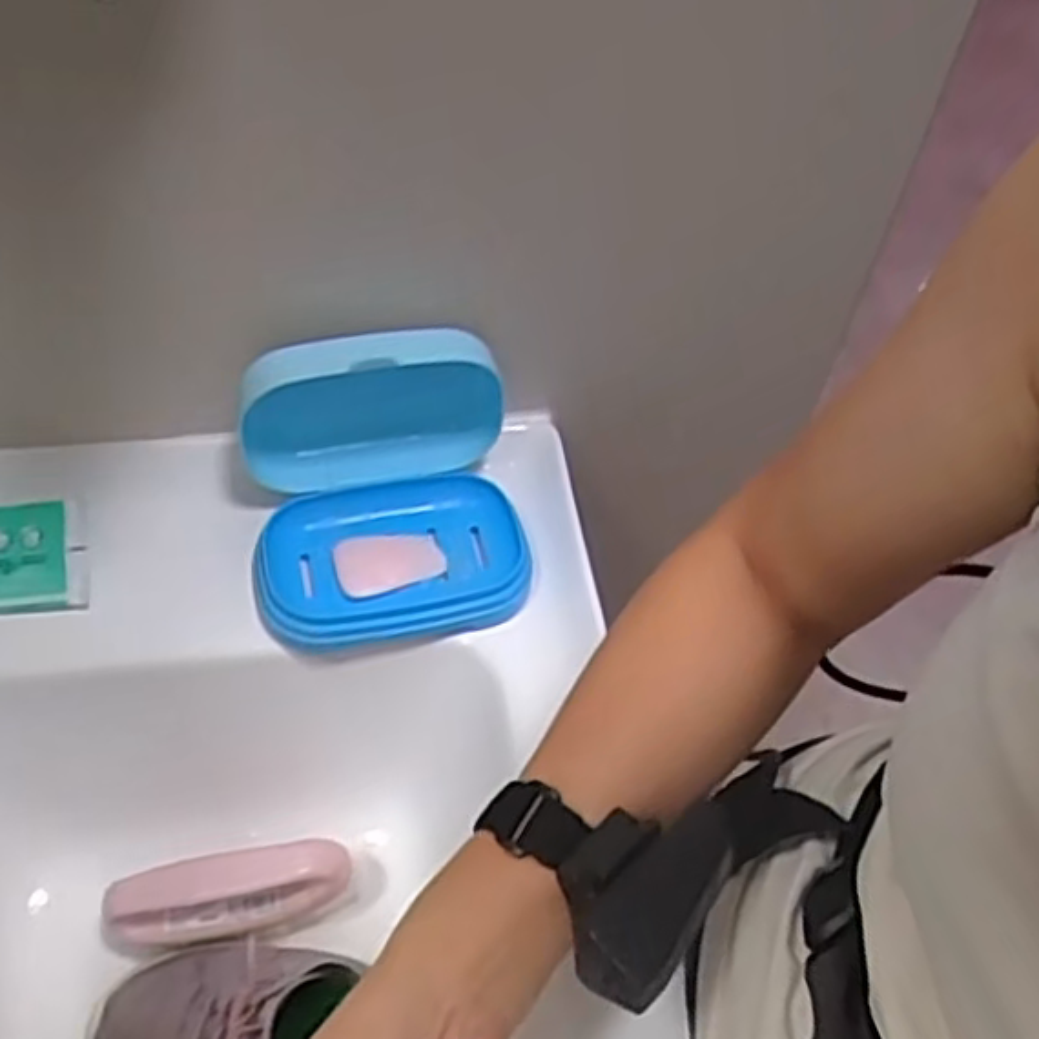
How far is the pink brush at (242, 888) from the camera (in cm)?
57.4
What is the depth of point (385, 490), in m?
0.518
